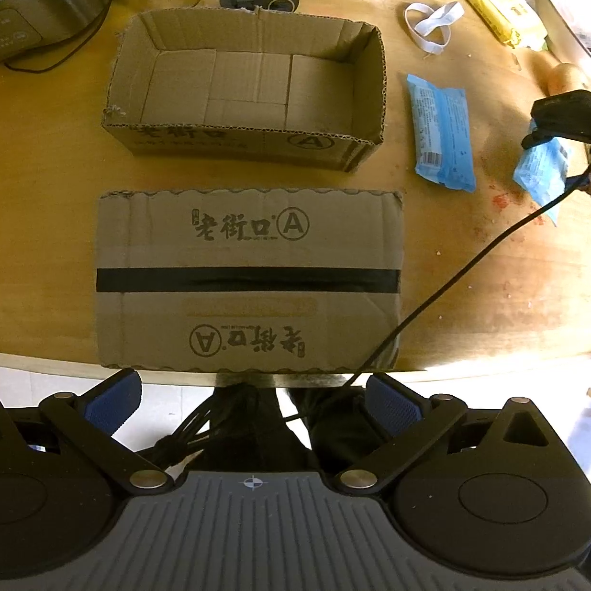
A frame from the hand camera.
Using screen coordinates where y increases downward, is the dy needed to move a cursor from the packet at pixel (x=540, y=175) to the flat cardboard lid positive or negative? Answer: Positive.
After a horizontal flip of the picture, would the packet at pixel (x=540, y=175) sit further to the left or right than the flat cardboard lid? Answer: Left.
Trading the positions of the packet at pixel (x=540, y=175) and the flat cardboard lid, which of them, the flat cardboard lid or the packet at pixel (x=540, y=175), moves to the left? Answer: The packet.
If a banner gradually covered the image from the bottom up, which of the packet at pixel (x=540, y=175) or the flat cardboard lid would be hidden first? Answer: The flat cardboard lid.
